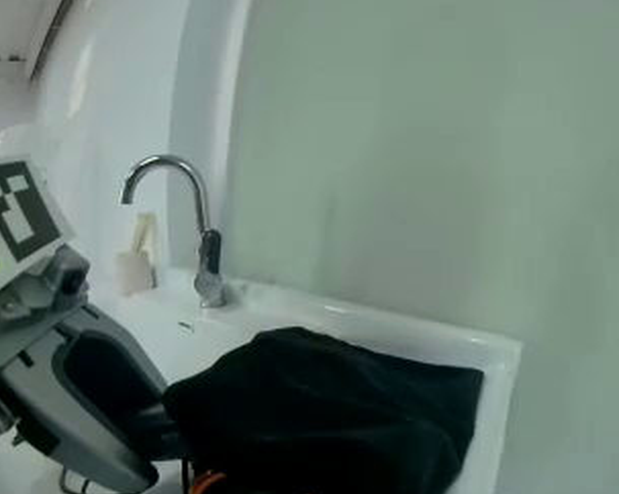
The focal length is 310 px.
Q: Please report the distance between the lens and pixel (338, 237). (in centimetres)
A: The range from the camera to pixel (338, 237) is 65.9 cm.
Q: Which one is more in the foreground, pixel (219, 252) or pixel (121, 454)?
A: Depth-wise, of pixel (219, 252) and pixel (121, 454), the nearer is pixel (121, 454).
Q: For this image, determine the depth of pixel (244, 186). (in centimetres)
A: The z-distance from the camera to pixel (244, 186) is 85.1 cm.
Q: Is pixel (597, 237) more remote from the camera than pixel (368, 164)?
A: no
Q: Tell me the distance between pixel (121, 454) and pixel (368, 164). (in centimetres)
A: The segment joining pixel (121, 454) and pixel (368, 164) has a length of 58.7 cm.
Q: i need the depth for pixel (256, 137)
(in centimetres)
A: The camera sees pixel (256, 137) at a depth of 82.0 cm.
